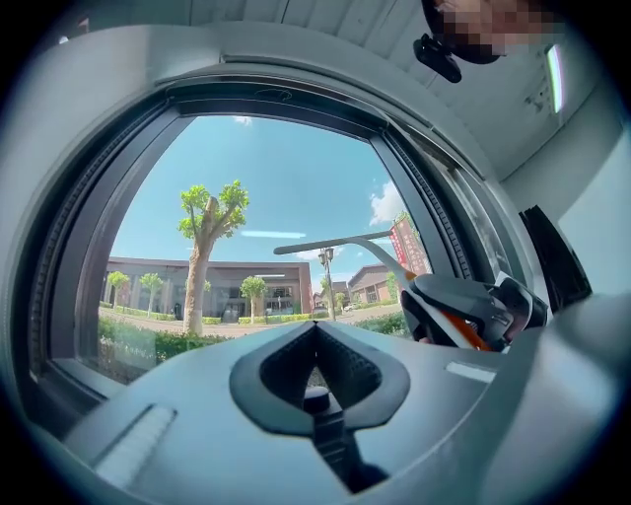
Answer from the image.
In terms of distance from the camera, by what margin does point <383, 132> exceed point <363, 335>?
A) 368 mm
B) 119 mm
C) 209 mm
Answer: A) 368 mm
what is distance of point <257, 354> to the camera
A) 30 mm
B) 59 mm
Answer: B) 59 mm
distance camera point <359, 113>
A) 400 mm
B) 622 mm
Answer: A) 400 mm
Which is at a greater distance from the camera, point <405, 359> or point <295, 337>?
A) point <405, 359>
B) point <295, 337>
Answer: B) point <295, 337>
